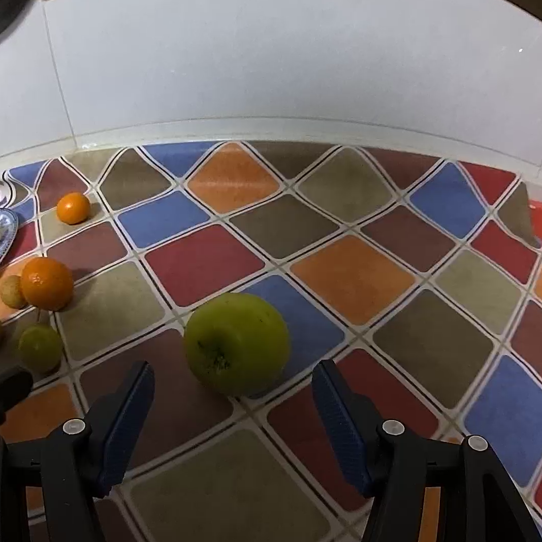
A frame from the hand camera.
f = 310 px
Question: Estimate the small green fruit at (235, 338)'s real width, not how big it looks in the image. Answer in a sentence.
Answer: The small green fruit at (235, 338) has a width of 4.8 centimeters.

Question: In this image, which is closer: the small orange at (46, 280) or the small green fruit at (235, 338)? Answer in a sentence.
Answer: In the depth comparison of the small orange at (46, 280) and the small green fruit at (235, 338), the closer one is the small green fruit.

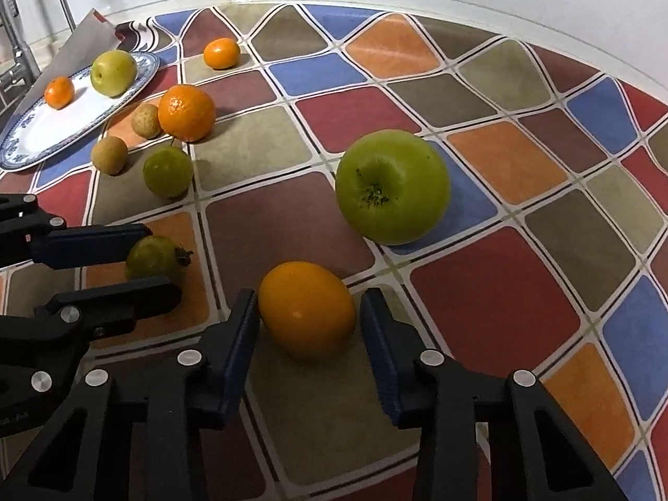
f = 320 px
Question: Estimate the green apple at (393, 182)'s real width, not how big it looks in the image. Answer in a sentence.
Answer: The green apple at (393, 182) has a width of 4.7 centimeters.

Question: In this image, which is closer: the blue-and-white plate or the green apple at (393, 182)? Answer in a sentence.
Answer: In the depth comparison of the blue-and-white plate and the green apple at (393, 182), the closer one is the green apple.

